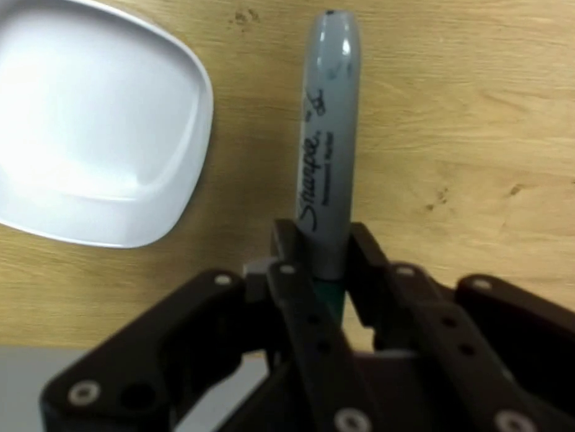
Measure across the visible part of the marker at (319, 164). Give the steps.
Physical size ≈ 1.7 cm
Endpoints: (299, 163), (353, 167)
Size in pixels = √((353 - 299)² + (167 - 163)²) = 54 px
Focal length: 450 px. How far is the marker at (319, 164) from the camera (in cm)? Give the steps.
Distance from the camera = focal length · physical size / size in pixels = 450 · 1.7 / 54 = 14.2 cm
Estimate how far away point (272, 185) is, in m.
0.411
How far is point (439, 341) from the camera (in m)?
0.091
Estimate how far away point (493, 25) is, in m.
0.358
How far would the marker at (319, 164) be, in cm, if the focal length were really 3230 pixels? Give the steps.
Distance from the camera = focal length · physical size / size in pixels = 3230 · 1.7 / 54 = 101.7 cm
